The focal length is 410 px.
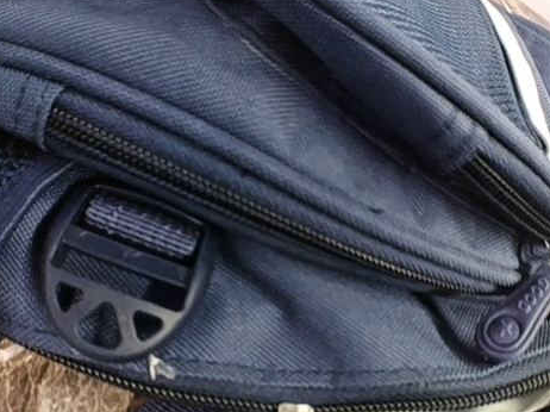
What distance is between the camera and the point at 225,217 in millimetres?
76

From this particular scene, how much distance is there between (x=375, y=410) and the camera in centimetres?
7.4

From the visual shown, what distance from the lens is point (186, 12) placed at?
2.74 inches

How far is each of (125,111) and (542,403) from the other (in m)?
0.123

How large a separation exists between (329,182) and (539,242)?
58 mm

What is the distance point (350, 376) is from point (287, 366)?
1.3 cm

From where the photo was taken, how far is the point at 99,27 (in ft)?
0.214

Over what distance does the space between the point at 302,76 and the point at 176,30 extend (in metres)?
0.025

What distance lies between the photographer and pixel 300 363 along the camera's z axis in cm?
7.4

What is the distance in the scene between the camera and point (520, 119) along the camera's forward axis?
8.0cm

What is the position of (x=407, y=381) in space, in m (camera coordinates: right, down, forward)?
(0.026, 0.035, 0.073)

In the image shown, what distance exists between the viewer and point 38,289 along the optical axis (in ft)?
0.212

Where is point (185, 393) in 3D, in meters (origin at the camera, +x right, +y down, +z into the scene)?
(-0.017, 0.035, 0.070)

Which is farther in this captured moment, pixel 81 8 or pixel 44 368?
pixel 44 368

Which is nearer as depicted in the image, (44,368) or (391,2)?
(391,2)

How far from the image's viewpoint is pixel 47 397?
8.5cm

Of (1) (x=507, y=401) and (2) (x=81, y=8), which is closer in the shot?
(2) (x=81, y=8)

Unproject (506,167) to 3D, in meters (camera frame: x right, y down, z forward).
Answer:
(0.045, -0.008, 0.071)

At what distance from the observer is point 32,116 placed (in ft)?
0.210

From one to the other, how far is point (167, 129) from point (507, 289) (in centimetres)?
8.1

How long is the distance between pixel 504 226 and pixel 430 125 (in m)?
0.036
